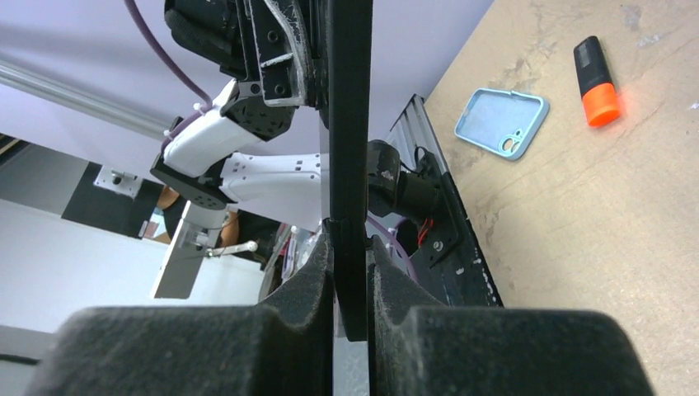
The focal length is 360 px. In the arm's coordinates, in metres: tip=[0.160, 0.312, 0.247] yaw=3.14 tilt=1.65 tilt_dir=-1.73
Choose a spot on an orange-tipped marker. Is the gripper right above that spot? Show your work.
Orange-tipped marker: at (600, 105)
Going straight down, the gripper lands at: (692, 356)
Error right in the picture ≈ 0.070 m (measured in the arm's xy plane; from this camera angle, the point appears left of the landing spot)
Error up in the picture ≈ 0.192 m
Picture right, in the arm's axes = (cos(yaw), sin(yaw)) = (cos(3.14), sin(3.14)) = (-1.000, 0.002)
Picture up, in the arm's axes = (-sin(yaw), cos(yaw)) = (-0.002, -1.000)
Move = error right × picture right + error up × picture up = 0.070 × (-1.000, 0.002) + 0.192 × (-0.002, -1.000) = (-0.070, -0.192) m
Target = tip + move = (0.160, 0.312) + (-0.070, -0.192) = (0.090, 0.120) m
Length of the move = √((-0.070)² + (-0.192)²) = 0.204 m
Lined up (within 0.02 m)? 0.204 ≥ 0.02, so no
